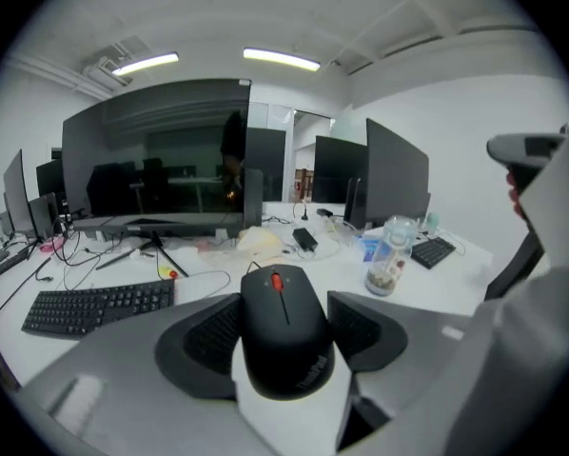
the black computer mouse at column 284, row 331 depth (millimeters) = 86
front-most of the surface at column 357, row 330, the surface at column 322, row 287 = surface at column 357, row 330
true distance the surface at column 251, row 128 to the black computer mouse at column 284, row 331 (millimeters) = 722
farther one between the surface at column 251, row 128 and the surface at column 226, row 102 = surface at column 251, row 128
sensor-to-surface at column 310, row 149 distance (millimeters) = 2894
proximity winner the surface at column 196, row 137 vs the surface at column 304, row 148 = surface at column 196, row 137
